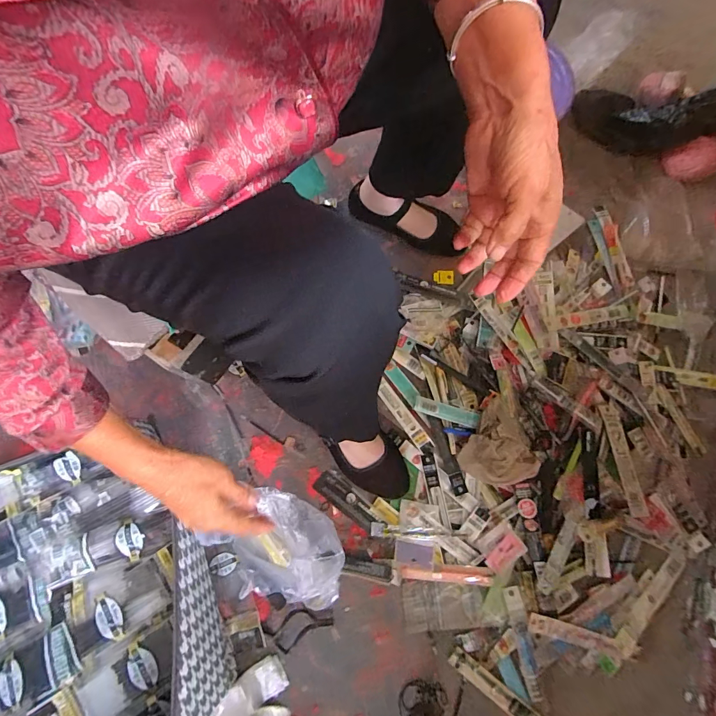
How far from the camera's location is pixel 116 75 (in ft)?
0.44

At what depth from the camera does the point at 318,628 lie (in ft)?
1.79

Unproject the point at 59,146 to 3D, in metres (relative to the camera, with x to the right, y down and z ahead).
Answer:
(-0.113, -0.080, 0.139)

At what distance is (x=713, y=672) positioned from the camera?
55.2cm

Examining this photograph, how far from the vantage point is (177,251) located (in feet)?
0.71

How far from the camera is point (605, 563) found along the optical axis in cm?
59.0

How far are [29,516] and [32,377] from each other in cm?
35.5

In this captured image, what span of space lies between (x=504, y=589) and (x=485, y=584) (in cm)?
2.8

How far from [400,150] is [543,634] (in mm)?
777

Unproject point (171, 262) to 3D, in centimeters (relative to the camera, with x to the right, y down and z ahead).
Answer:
(-11.2, -5.8, 22.1)

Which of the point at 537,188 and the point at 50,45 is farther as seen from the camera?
the point at 537,188

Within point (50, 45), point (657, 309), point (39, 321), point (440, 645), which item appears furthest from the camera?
point (657, 309)

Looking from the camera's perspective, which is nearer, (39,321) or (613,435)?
(39,321)

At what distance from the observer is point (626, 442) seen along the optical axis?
62.1 cm

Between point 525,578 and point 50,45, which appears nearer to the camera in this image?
point 50,45

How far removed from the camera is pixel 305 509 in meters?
0.50

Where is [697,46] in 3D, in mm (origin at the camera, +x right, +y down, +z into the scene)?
(922, -847, 999)

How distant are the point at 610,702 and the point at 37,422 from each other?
37.12 inches

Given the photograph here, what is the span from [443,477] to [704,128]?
85.2cm

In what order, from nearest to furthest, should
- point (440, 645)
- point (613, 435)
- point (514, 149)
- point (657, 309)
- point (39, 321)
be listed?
point (514, 149), point (39, 321), point (440, 645), point (613, 435), point (657, 309)

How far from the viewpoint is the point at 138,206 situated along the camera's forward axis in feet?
0.54

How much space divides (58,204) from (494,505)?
2.075 ft

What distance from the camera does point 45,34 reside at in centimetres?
11.3
